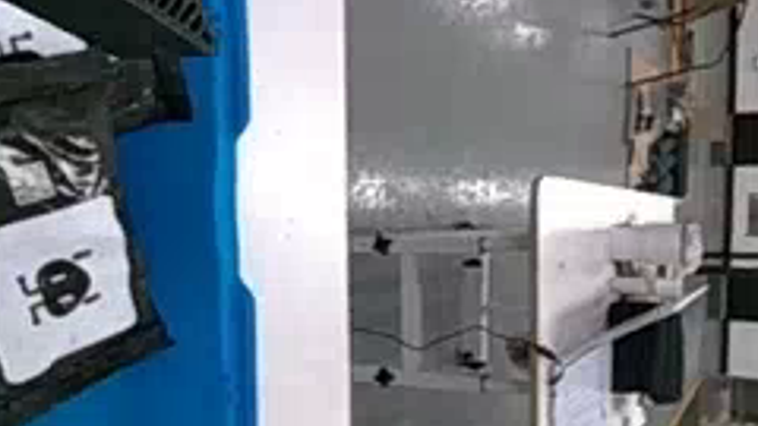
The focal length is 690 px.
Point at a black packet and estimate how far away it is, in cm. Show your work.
Position in the image: (17, 250)
Opposite edges: (24, 63), (39, 410)
Size in the image = √((39 − 24)² + (410 − 63)²) = 347 px
Actual size ≈ 13.9 cm
Distance = focal length × actual size ÷ size in the image = 690 × 13.9 ÷ 347 = 27.6 cm
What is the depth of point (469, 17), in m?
2.484
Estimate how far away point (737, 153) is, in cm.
765.1
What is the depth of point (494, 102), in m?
2.696
